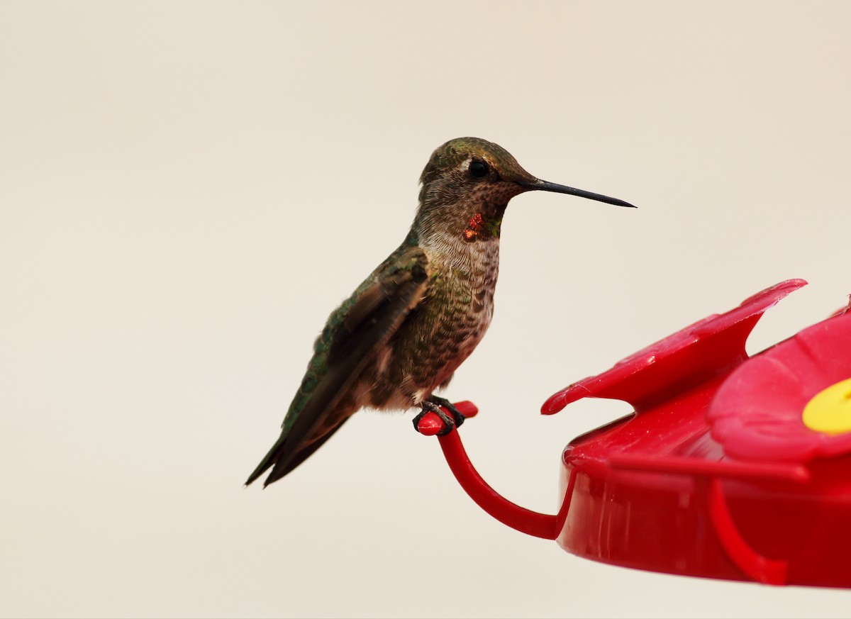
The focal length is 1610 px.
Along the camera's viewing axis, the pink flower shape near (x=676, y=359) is 23.3 centimetres out.
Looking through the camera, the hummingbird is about 27.8 centimetres away.
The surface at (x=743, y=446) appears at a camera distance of 19.7 centimetres.
